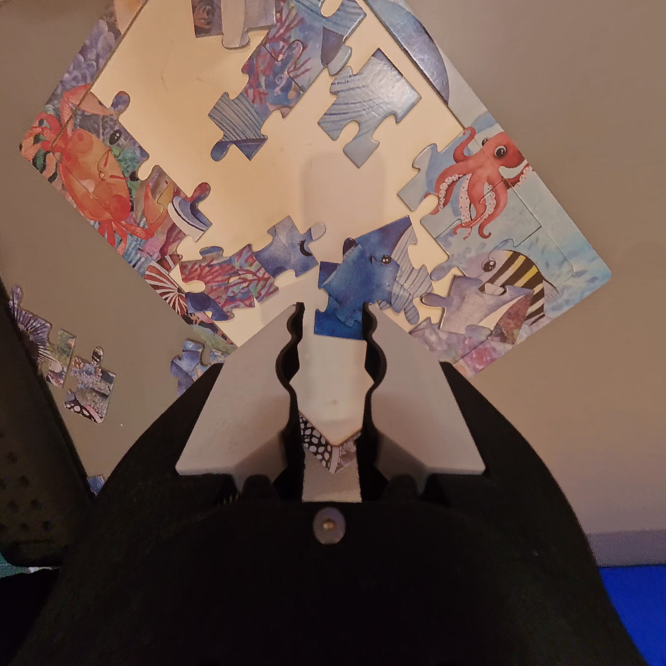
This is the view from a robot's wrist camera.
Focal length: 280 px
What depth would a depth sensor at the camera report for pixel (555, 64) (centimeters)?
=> 14.1 cm
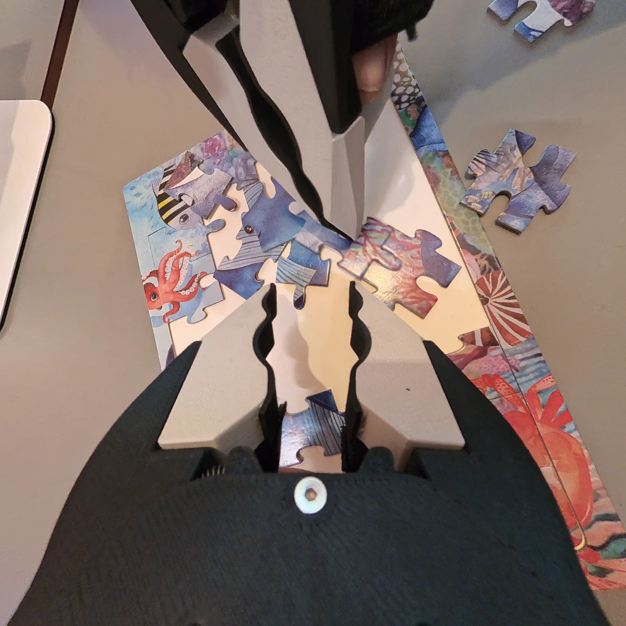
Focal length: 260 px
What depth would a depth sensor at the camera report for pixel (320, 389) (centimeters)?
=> 15.3 cm
